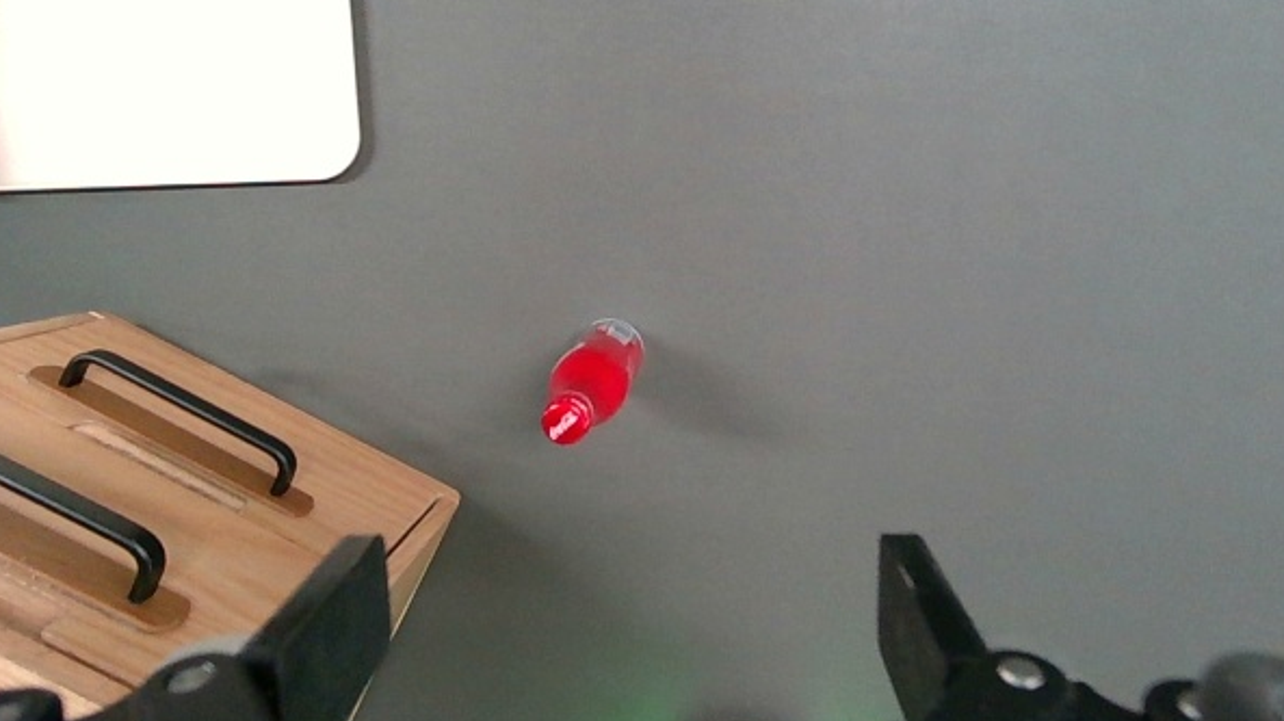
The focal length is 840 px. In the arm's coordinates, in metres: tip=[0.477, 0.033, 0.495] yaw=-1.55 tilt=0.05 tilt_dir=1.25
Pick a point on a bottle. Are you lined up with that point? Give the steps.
Bottle: pixel (592, 379)
Where the gripper would land: (695, 259)
Offset right in the image ~ -0.064 m
Offset up in the image ~ -0.064 m
Image right, in the arm's axes = (cos(yaw), sin(yaw)) = (cos(-1.55), sin(-1.55)) = (0.021, -1.000)
Image up, in the arm's axes = (-sin(yaw), cos(yaw)) = (1.000, 0.021)
Move = offset right * image right + offset up * image up = -0.064 * (0.021, -1.000) + (-0.064) * (1.000, 0.021) = (-0.065, 0.063) m
Goal = tip + move = (0.477, 0.033) + (-0.065, 0.063) = (0.412, 0.096) m
Length of the move = sqrt((-0.065)**2 + 0.063**2) = 0.091 m
Lined up (within 0.02 m)? 0.091 >= 0.02, so no
